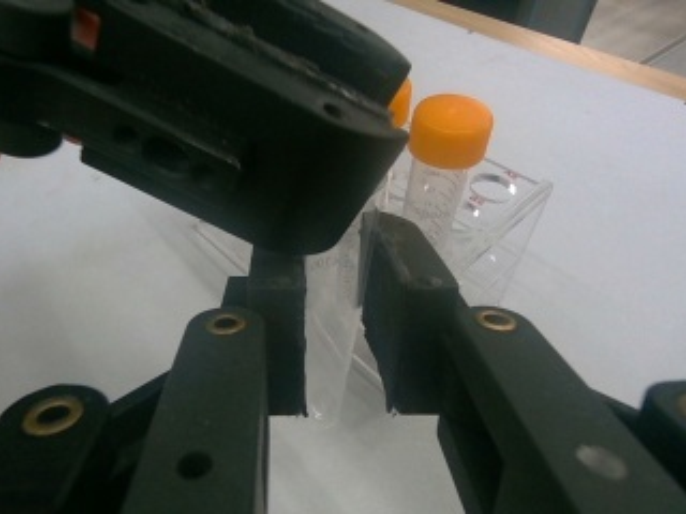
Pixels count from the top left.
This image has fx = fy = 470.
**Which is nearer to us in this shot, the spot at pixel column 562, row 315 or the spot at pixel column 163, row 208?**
The spot at pixel column 562, row 315

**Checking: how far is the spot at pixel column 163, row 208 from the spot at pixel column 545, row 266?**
220 mm

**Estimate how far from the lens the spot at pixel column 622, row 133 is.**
354 mm

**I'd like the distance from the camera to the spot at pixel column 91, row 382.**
196 mm

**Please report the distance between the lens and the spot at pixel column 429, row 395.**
81 mm

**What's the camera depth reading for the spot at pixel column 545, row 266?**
259 mm

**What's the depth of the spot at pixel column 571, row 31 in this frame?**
1782 mm

